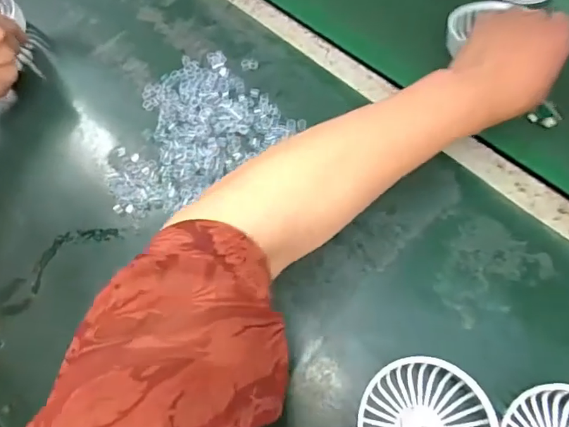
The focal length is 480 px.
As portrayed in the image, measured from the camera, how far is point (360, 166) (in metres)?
0.314

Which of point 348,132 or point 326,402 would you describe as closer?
point 348,132

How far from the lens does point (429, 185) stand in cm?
42.2

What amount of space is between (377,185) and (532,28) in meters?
0.186

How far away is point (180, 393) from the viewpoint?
204mm

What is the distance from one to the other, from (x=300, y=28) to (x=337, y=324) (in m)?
0.317

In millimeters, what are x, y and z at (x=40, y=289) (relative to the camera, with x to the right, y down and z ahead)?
(-210, 65, 419)

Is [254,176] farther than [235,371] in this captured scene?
Yes

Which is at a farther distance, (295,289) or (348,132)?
(295,289)

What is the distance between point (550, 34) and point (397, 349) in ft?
0.906

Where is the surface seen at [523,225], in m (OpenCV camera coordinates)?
(0.201, 0.010, 0.401)

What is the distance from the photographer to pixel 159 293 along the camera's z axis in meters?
0.232

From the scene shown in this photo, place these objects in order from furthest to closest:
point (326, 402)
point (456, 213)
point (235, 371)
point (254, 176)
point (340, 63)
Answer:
point (340, 63), point (456, 213), point (326, 402), point (254, 176), point (235, 371)

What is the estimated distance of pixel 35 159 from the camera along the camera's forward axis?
468 millimetres

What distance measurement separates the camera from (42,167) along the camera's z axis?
1.526 ft

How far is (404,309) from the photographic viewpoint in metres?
0.384

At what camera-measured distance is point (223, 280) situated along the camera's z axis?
9.40 inches

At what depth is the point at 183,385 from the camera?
0.206 m

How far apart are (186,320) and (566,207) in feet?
1.136

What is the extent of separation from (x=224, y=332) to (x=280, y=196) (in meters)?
0.091

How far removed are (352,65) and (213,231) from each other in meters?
0.298

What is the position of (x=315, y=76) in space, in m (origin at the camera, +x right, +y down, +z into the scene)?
(0.032, -0.140, 0.477)

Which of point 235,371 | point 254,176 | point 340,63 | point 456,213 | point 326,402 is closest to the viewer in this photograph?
point 235,371
